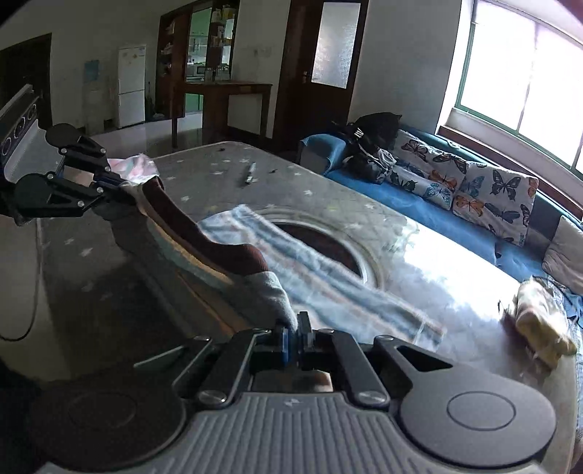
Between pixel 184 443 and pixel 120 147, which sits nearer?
pixel 184 443

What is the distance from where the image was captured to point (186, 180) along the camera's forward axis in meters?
0.621

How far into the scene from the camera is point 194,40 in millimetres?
3257

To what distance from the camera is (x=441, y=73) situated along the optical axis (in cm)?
143.0

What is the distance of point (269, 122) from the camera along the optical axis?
2656mm

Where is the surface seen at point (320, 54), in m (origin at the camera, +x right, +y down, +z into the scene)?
(0.309, -2.024, 2.216)

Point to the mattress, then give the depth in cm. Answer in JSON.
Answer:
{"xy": [204, 175], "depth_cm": 65.0}

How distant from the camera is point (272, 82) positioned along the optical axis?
2382 mm

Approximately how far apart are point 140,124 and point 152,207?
180.99 inches

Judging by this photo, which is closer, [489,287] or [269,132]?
[489,287]

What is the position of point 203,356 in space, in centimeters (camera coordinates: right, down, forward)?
(-2.8, 3.2, 8.0)

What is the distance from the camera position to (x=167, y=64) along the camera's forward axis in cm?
330.3

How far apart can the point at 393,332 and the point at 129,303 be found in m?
0.353

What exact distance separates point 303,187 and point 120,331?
51.4cm

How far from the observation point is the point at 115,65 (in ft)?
9.234

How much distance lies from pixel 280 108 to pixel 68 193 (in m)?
2.709

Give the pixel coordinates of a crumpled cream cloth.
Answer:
[539, 322]

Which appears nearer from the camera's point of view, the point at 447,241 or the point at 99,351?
the point at 99,351

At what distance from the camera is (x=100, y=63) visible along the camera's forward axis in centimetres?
262.2
